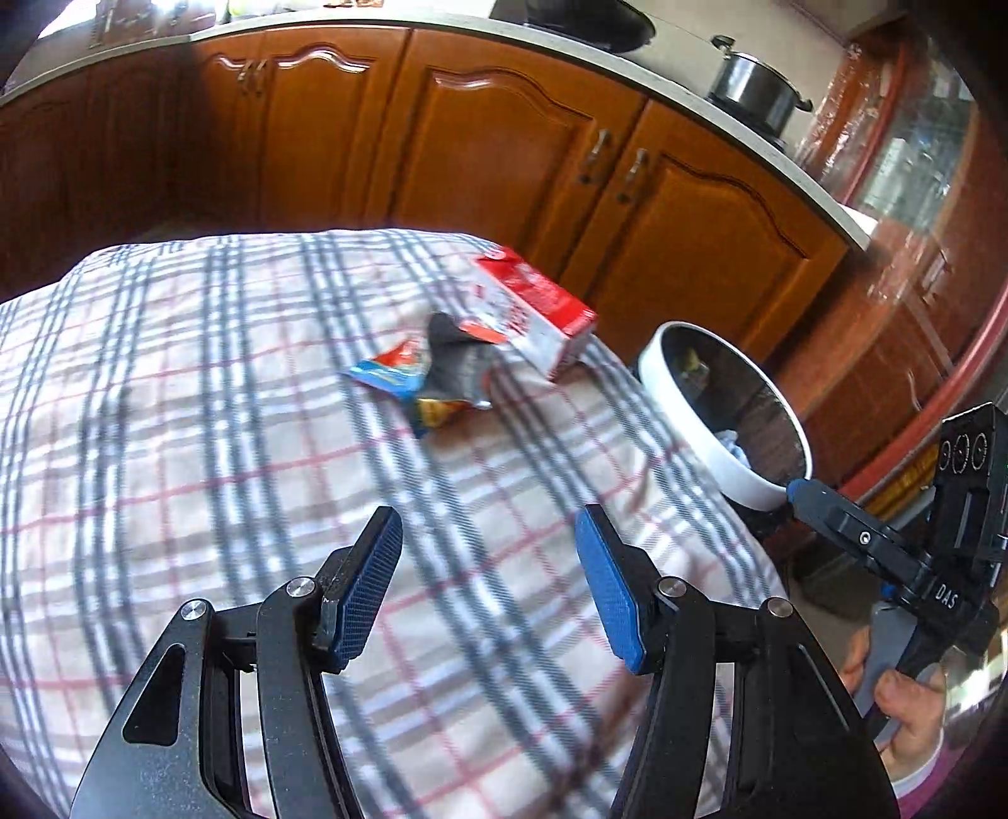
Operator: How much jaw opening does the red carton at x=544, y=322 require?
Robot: 4.7 centimetres wide.
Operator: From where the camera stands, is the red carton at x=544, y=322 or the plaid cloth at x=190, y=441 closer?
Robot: The plaid cloth is the nearer one.
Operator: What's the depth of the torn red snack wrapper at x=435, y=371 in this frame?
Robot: The torn red snack wrapper at x=435, y=371 sits about 19.3 centimetres away.
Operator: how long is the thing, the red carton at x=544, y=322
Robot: Somewhere around 8.5 centimetres.
